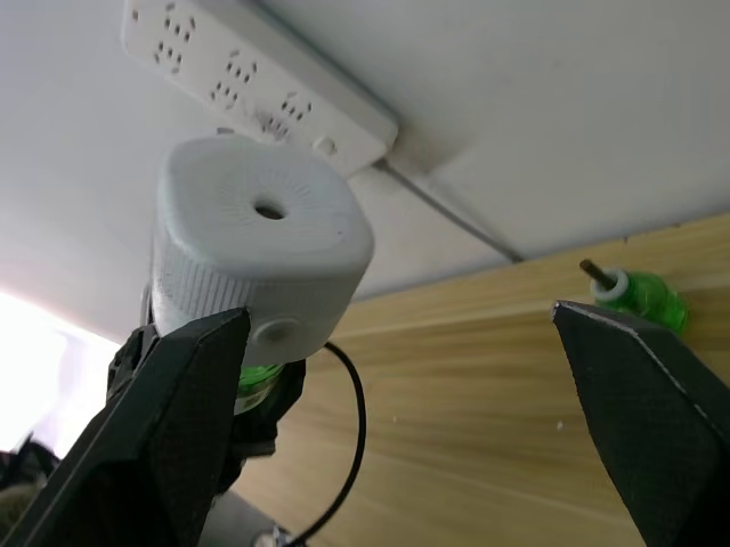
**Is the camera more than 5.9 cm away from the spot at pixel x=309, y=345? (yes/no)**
yes

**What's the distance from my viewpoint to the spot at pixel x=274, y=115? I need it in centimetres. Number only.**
31.1

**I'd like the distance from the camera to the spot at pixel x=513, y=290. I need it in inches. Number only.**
14.8

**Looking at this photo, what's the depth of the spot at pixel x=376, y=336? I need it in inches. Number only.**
20.3

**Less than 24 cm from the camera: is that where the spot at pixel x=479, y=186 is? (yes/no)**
no

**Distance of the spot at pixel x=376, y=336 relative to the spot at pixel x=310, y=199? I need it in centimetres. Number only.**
39.2

